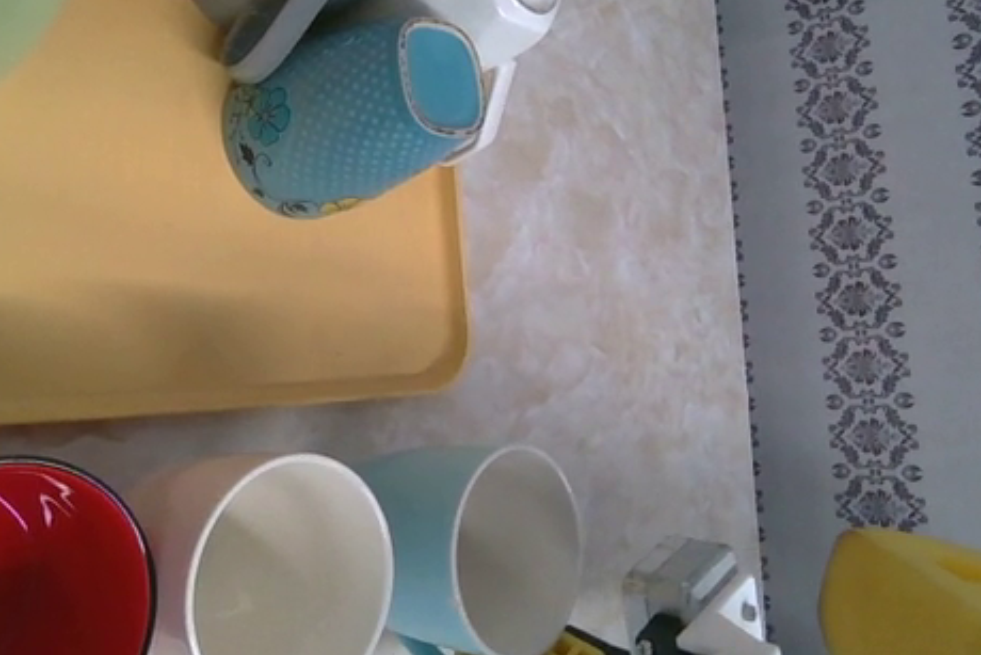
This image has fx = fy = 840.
- gripper tip distance to the pale mug at 284,585 (cm): 24
- the red mug at 60,574 side relative to gripper (left/right): left
- the yellow tray at 50,276 offset left or right (cm; count right as positive): -14
